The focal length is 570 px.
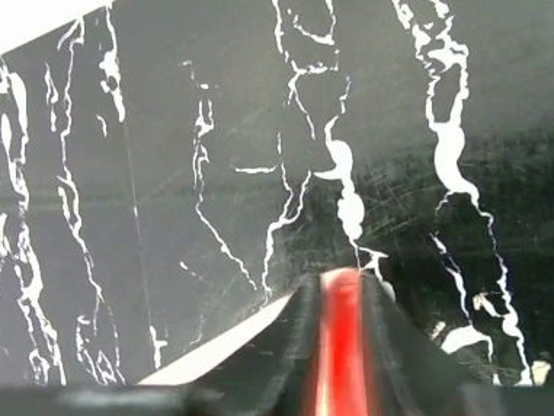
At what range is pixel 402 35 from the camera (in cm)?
15.2

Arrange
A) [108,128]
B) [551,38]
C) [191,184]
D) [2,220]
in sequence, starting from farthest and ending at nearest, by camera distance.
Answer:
[2,220] > [108,128] > [191,184] > [551,38]

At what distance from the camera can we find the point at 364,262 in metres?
0.16

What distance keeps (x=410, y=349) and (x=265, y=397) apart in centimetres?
2.6

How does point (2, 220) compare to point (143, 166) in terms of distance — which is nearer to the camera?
point (143, 166)

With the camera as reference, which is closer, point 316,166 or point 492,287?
point 492,287

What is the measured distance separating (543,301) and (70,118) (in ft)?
0.64

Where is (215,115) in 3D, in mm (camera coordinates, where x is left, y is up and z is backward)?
(20, 31, -195)

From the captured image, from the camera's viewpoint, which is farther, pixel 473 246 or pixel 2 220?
pixel 2 220

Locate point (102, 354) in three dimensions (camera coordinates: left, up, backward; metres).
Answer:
(0.071, -0.060, -0.243)

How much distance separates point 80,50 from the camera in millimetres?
238

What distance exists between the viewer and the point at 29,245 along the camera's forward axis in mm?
270

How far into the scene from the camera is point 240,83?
18.7 centimetres

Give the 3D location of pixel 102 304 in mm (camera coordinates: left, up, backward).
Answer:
(70, -39, -241)

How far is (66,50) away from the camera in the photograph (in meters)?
0.24

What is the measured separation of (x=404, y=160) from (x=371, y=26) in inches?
1.52

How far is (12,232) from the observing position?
27.8cm

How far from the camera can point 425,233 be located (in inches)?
5.94

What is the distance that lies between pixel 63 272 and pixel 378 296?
167 mm

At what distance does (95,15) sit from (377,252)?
149 millimetres

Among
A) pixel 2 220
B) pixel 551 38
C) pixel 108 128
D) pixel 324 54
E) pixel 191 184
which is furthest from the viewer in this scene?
pixel 2 220

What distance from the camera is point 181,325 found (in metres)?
0.21

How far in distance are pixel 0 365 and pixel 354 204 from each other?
218 millimetres
